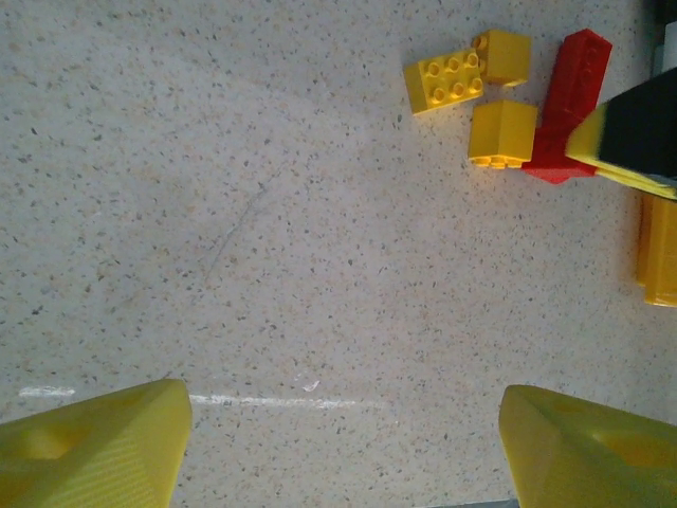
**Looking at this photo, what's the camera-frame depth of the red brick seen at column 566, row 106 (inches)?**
Close to 12.3 inches.

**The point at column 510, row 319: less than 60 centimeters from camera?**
Yes

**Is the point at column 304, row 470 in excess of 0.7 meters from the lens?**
No

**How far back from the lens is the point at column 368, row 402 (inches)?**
Around 12.1 inches.

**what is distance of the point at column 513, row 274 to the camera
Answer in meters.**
0.345 meters from the camera.

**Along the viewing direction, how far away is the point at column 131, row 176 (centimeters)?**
22.7 centimeters, roughly.

